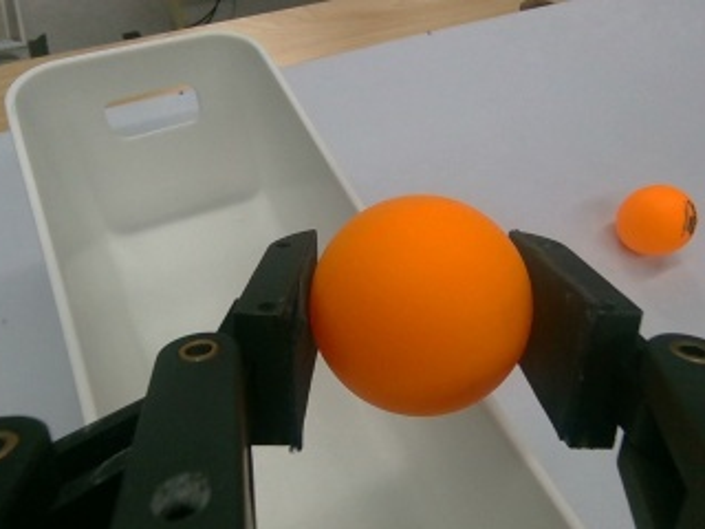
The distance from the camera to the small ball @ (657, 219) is 25.4 cm.
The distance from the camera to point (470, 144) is 31.9 cm.
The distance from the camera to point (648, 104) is 35.6 cm.
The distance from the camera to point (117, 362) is 20.8 cm.
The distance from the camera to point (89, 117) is 20.9 cm.
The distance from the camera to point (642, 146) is 33.1 cm.
